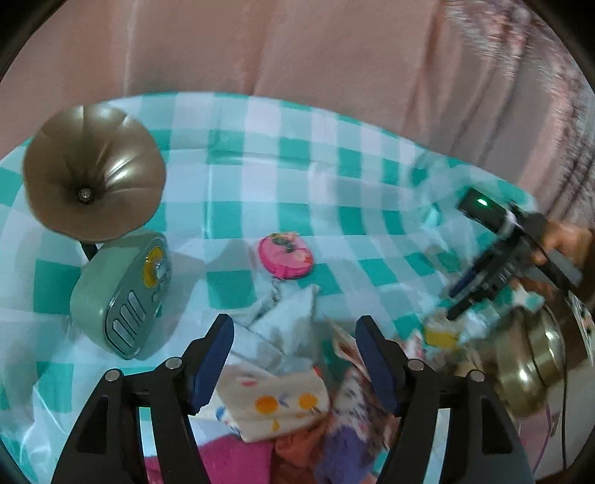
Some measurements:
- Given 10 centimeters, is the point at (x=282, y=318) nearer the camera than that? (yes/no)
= No
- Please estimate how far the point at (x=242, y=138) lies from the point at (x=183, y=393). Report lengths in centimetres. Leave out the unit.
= 33.9
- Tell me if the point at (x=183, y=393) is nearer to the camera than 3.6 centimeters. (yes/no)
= No
